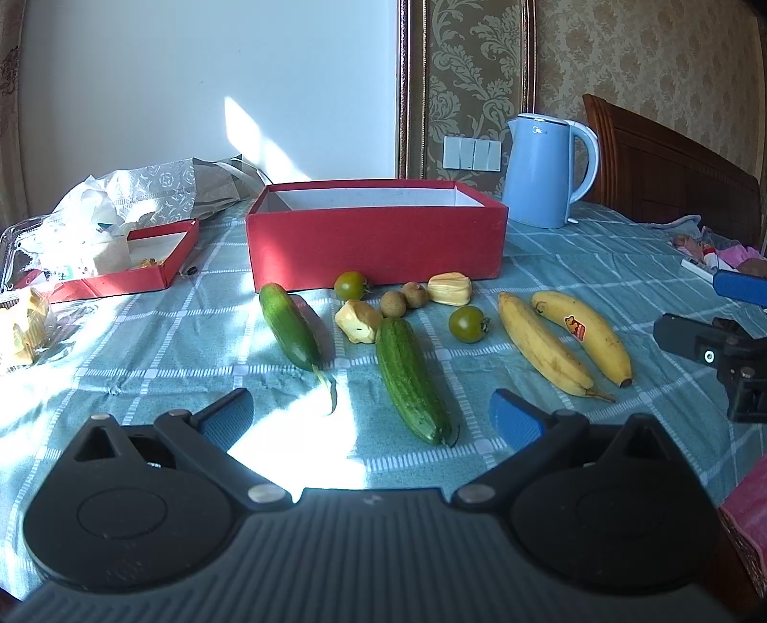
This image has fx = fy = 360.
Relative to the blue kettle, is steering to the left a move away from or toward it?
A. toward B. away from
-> B.
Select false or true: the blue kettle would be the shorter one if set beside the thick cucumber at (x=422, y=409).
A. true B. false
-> B.
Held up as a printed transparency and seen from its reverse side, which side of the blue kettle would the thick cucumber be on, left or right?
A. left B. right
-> B.
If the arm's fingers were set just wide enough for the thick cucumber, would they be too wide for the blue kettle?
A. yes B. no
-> B.
